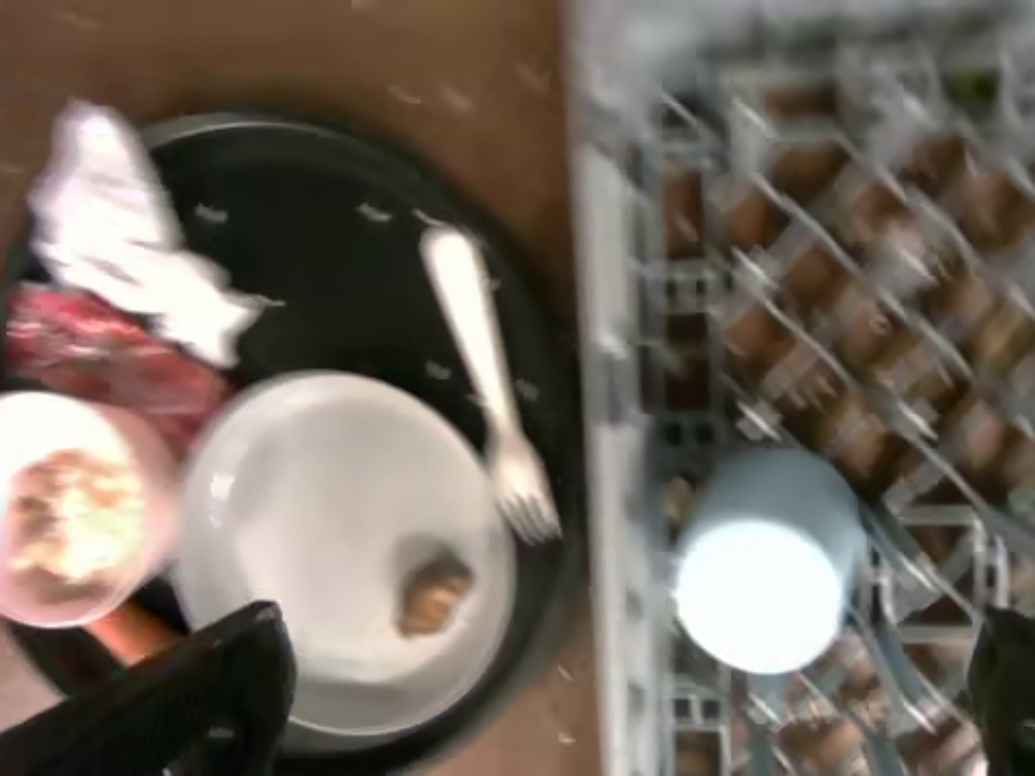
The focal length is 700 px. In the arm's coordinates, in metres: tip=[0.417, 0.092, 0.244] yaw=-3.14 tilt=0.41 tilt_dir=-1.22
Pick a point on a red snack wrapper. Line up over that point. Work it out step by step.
Red snack wrapper: at (78, 345)
Going straight down, the gripper lands at: (699, 440)
Error right in the image ≈ -0.341 m
Error up in the image ≈ 0.043 m
Image right, in the arm's axes = (cos(yaw), sin(yaw)) = (cos(-3.14), sin(-3.14)) = (-1.000, -0.002)
Image up, in the arm's axes = (-sin(yaw), cos(yaw)) = (0.002, -1.000)
Move = error right × image right + error up × image up = -0.341 × (-1.000, -0.002) + 0.043 × (0.002, -1.000) = (0.341, -0.042) m
New position = tip + move = (0.417, 0.092) + (0.341, -0.042) = (0.758, 0.050) m
Length of the move = √(0.341² + (-0.042)²) = 0.344 m
Lined up already (within 0.02 m)? 0.344 ≥ 0.02, so no
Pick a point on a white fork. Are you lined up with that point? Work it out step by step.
White fork: at (458, 272)
Going straight down, the gripper lands at: (699, 440)
Error right in the image ≈ -0.119 m
Error up in the image ≈ 0.080 m
Image right, in the arm's axes = (cos(yaw), sin(yaw)) = (cos(-3.14), sin(-3.14)) = (-1.000, -0.002)
Image up, in the arm's axes = (-sin(yaw), cos(yaw)) = (0.002, -1.000)
Move = error right × image right + error up × image up = -0.119 × (-1.000, -0.002) + 0.080 × (0.002, -1.000) = (0.119, -0.080) m
New position = tip + move = (0.417, 0.092) + (0.119, -0.080) = (0.536, 0.012) m
Length of the move = √(0.119² + (-0.080)²) = 0.143 m
Lined up (within 0.02 m)? 0.143 ≥ 0.02, so no
